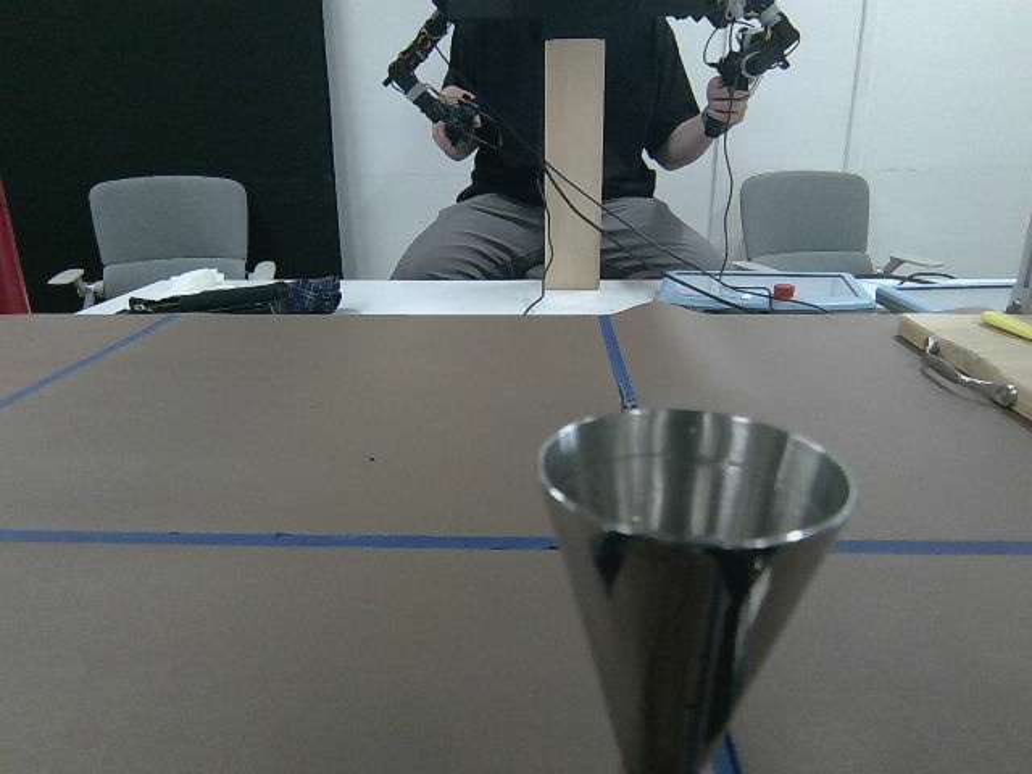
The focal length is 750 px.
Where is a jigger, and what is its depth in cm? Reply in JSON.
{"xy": [697, 520], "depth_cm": 14.1}
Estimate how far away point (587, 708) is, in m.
0.229
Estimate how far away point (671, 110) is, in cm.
165.2
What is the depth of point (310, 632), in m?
0.265
